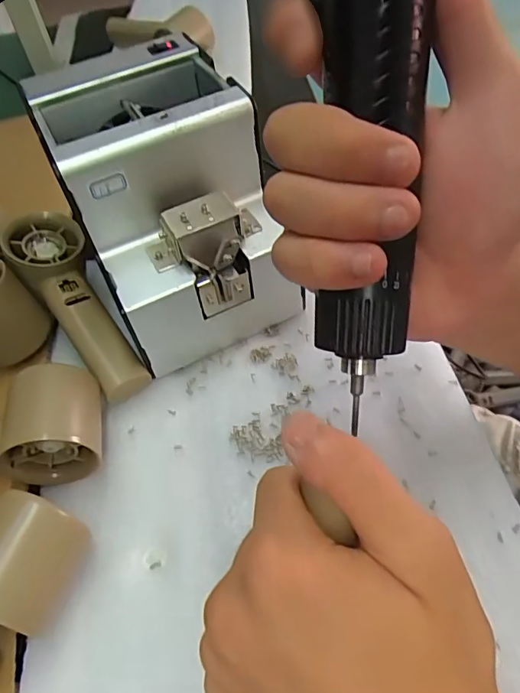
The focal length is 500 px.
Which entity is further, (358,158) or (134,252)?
(134,252)

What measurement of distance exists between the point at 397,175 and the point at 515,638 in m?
0.23

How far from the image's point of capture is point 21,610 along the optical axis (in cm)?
23.2

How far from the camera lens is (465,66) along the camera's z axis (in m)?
0.17

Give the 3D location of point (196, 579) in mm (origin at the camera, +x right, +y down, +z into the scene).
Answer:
(-35, 130, 278)

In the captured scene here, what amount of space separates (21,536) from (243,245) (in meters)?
0.20

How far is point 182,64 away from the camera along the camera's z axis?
34.9 cm

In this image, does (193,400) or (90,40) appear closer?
(193,400)

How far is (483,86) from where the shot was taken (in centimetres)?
16.5

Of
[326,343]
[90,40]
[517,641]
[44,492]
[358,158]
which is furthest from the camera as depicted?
[90,40]

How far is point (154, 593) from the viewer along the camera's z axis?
0.28m

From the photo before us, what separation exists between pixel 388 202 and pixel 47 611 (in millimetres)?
241

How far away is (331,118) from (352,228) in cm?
3.4

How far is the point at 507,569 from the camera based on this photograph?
10.40 inches

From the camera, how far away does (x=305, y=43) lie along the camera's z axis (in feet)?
0.53

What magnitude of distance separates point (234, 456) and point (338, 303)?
0.17 m

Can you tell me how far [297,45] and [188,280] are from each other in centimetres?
16.5

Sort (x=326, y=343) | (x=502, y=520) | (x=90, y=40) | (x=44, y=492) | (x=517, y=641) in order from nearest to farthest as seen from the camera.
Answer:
1. (x=326, y=343)
2. (x=517, y=641)
3. (x=502, y=520)
4. (x=44, y=492)
5. (x=90, y=40)

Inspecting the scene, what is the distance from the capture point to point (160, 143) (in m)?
0.29

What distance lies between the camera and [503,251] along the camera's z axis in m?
0.17

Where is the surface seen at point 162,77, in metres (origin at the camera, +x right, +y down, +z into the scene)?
(-0.068, -0.188, 0.348)

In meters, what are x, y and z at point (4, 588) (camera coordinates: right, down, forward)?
(-0.118, 0.112, 0.230)

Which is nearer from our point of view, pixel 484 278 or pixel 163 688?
pixel 484 278
